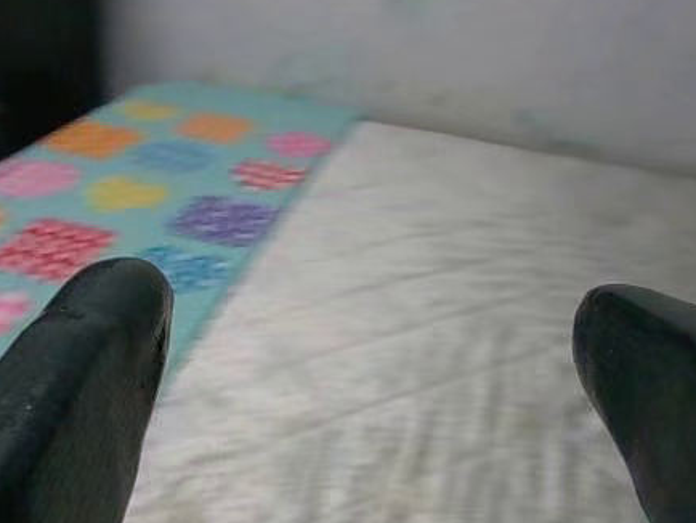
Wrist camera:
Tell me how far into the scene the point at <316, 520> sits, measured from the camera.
0.543 metres.
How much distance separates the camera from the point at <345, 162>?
1.223 metres.
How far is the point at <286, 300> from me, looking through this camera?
0.817 metres.
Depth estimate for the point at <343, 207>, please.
1.060 metres.
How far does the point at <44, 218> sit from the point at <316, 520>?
0.613 metres.
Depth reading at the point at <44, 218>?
0.914 metres.
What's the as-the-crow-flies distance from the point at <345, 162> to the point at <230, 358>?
0.602 metres.
